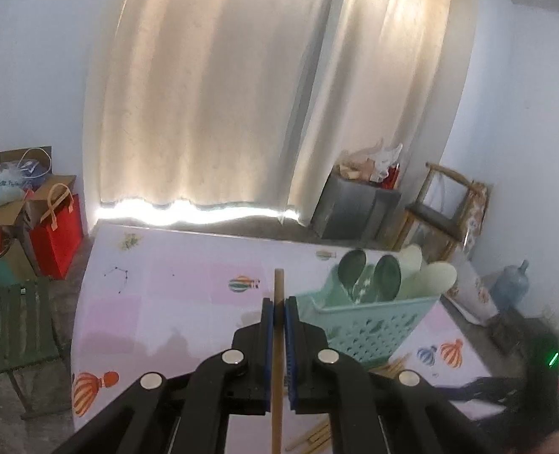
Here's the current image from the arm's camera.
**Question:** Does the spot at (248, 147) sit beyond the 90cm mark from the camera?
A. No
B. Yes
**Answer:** B. Yes

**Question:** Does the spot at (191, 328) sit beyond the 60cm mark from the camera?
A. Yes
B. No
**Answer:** B. No

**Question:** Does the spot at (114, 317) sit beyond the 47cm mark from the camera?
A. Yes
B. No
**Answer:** B. No

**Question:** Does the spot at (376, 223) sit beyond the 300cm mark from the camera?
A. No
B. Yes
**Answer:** A. No

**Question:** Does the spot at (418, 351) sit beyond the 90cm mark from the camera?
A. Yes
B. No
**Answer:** B. No

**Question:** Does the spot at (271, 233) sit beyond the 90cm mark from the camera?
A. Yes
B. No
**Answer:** A. Yes

